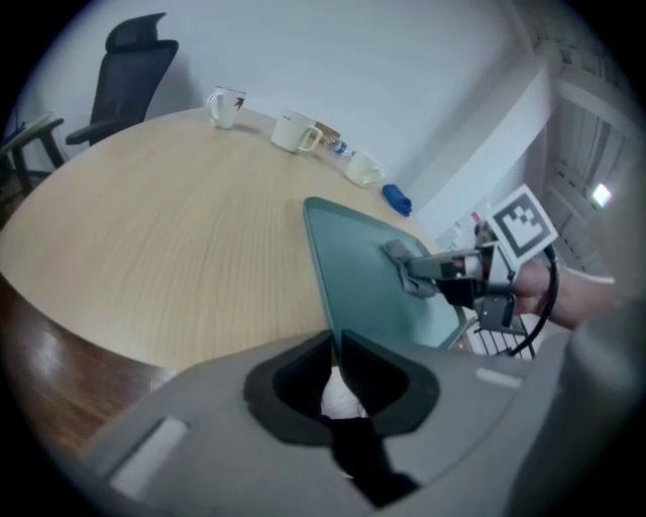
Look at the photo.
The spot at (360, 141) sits 795 millimetres from the camera.
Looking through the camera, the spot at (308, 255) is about 156 millimetres away.
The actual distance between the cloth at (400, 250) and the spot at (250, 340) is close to 233 millimetres.
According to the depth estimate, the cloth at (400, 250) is 233 millimetres from the camera.
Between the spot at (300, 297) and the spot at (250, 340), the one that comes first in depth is the spot at (250, 340).
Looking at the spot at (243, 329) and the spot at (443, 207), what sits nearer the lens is the spot at (243, 329).
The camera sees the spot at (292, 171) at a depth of 268 millimetres.
